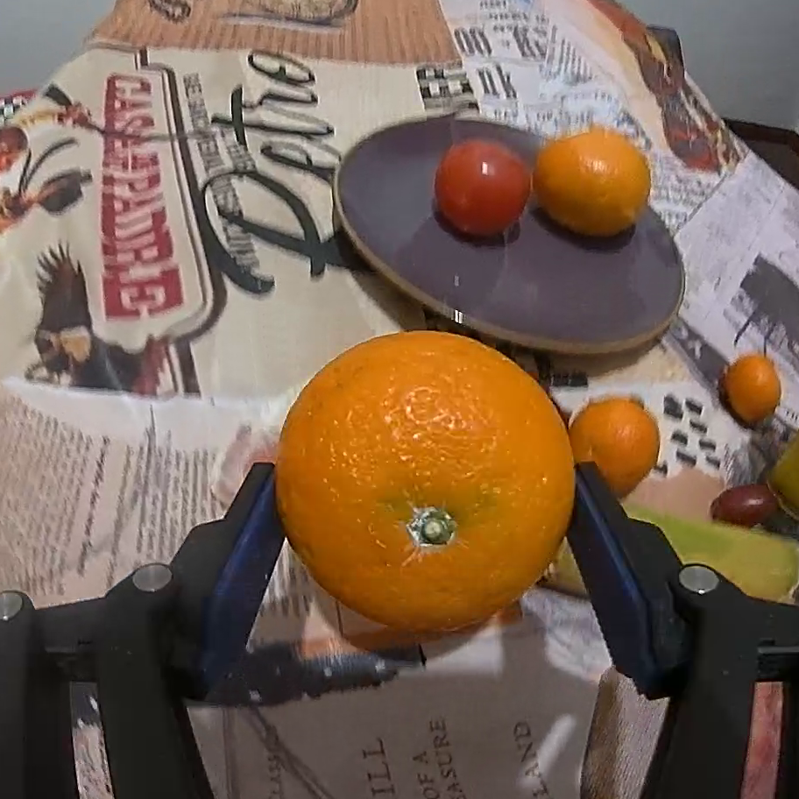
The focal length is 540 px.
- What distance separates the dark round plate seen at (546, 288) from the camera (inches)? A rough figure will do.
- 10 in
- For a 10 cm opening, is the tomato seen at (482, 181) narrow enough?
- Yes
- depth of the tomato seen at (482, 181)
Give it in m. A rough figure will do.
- 0.25 m
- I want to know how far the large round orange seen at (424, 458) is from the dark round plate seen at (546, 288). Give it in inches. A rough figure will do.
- 7 in
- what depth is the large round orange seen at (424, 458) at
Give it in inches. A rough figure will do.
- 4 in
